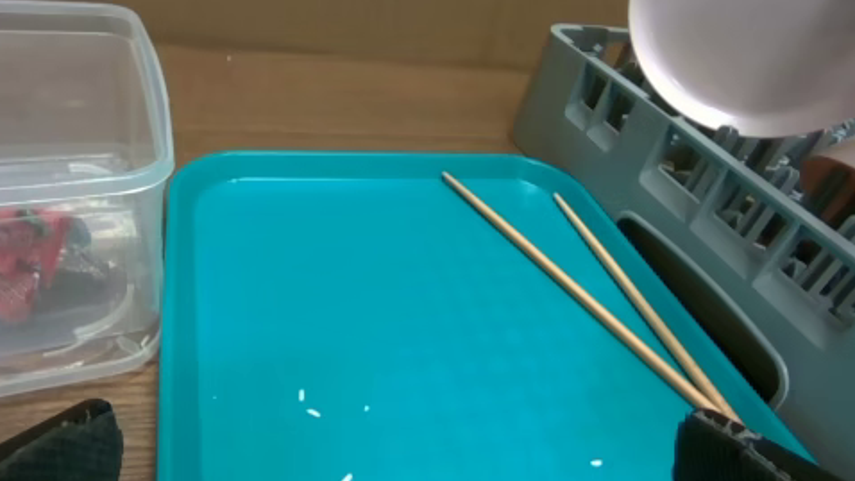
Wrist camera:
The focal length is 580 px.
Tell me how far the end effector's fingertips are from the grey dish rack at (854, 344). In m, please. Leave out the unit.
0.292
